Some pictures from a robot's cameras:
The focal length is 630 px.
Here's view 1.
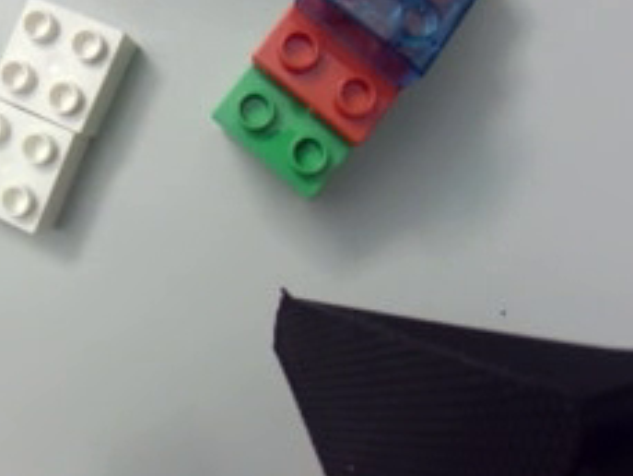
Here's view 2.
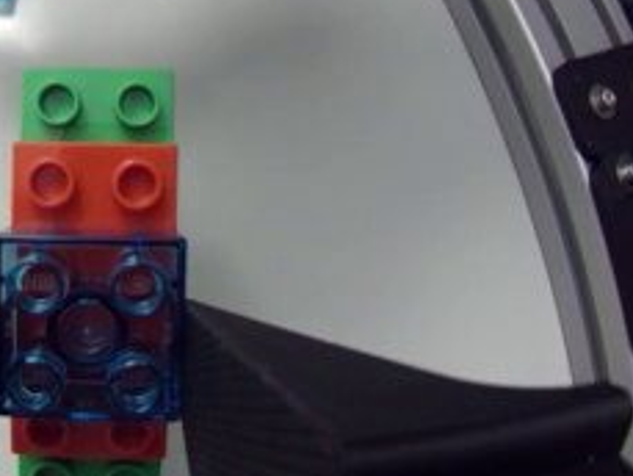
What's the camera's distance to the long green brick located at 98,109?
Looks like 11.6 centimeters.
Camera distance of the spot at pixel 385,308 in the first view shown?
It's roughly 19.2 centimeters from the lens.
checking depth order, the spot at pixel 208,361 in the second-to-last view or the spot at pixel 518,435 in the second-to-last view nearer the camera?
The spot at pixel 518,435 in the second-to-last view is closest.
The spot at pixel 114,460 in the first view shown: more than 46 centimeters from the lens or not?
Nope
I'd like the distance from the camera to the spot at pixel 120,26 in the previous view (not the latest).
Maybe 17.5 centimeters.
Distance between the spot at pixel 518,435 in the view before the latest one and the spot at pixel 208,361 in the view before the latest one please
Around 13.9 centimeters.
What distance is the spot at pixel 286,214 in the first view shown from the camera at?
Close to 18.6 centimeters.
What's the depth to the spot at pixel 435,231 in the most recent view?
Its depth is about 24.8 centimeters.
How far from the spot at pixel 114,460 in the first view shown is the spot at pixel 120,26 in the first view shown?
Estimated: 13.9 centimeters.
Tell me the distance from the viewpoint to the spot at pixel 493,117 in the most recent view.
Looks like 26.9 centimeters.
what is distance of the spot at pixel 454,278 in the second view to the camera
Its depth is about 24.7 centimeters.
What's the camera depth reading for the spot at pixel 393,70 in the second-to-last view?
13.0 centimeters, roughly.
